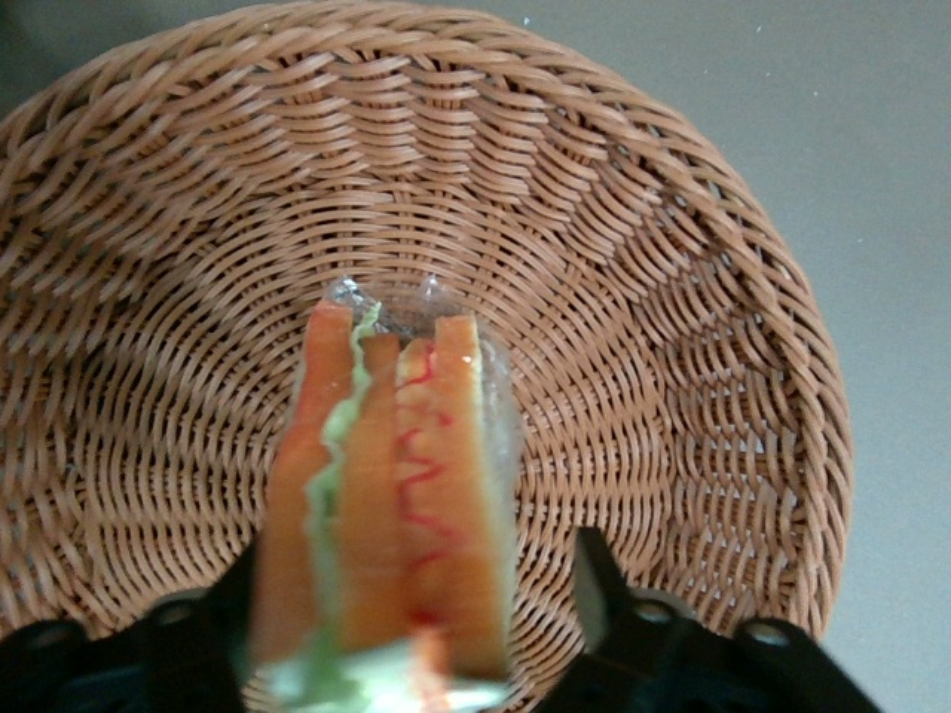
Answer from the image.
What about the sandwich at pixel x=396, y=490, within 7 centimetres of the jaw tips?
yes
